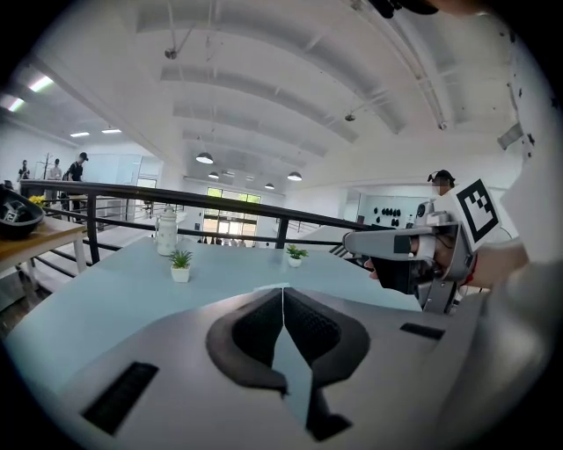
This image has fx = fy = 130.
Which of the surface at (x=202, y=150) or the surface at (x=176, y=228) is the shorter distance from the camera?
the surface at (x=176, y=228)
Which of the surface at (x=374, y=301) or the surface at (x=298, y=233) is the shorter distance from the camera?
the surface at (x=374, y=301)
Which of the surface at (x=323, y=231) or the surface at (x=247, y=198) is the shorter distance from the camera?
the surface at (x=323, y=231)
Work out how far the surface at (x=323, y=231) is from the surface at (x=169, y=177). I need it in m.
5.32 m
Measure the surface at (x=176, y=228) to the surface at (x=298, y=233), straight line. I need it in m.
5.73 m
